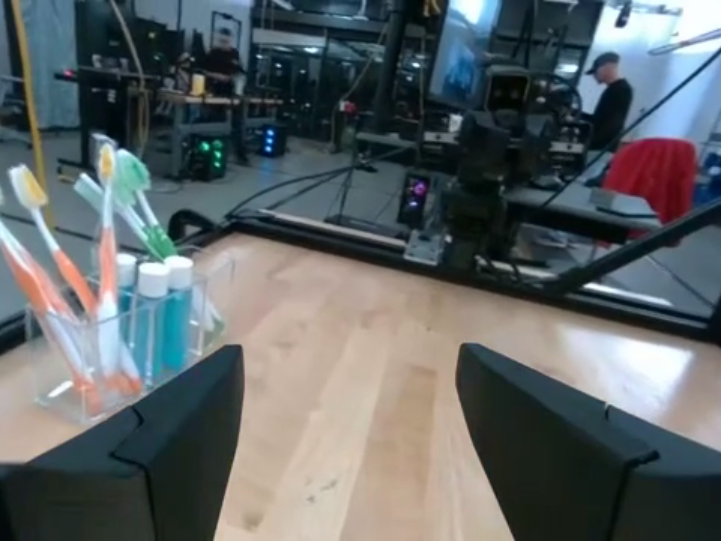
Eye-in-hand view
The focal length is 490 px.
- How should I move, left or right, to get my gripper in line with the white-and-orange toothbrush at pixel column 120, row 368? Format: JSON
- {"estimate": "left"}
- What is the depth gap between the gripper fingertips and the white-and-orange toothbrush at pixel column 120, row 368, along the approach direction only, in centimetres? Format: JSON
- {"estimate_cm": 21.1}
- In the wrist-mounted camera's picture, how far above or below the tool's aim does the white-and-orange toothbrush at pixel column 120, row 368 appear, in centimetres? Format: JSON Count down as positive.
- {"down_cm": 12.9}
